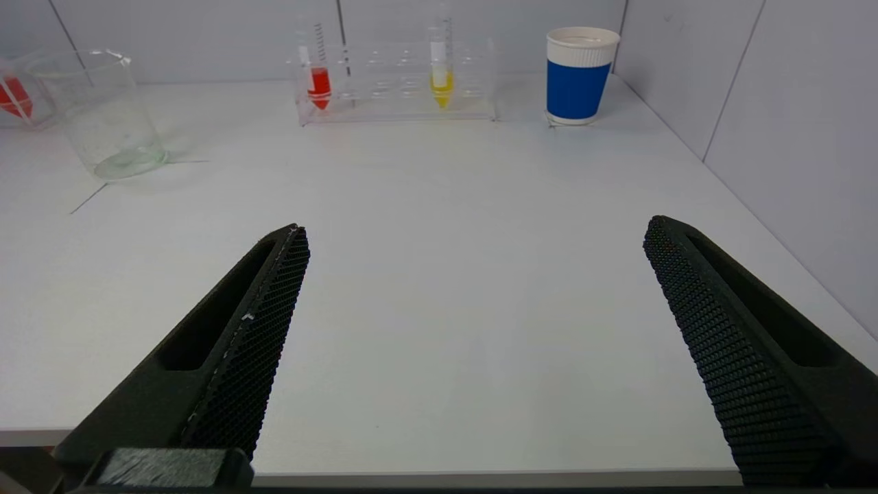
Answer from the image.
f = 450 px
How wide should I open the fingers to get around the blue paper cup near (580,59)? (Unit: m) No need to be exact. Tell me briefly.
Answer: Approximately 0.06 m.
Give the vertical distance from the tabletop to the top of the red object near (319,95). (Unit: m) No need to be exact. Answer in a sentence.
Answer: Its top is 0.06 m up.
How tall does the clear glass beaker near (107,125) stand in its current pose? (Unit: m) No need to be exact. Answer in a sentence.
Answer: It stands 0.10 m high.
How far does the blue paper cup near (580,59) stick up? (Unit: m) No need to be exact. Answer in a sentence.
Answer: It stands 0.09 m high.
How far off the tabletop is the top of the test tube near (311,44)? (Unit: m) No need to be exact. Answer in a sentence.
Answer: Its top is 0.10 m up.
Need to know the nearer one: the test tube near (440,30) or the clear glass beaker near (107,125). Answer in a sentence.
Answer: The nearer one is the clear glass beaker.
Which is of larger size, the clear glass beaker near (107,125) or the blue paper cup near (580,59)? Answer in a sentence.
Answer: The clear glass beaker is physically larger.
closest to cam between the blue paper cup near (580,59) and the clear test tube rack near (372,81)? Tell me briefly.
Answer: The blue paper cup, by the look of it.
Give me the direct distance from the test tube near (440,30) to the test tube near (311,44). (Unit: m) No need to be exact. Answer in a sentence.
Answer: The distance is about 0.14 m.
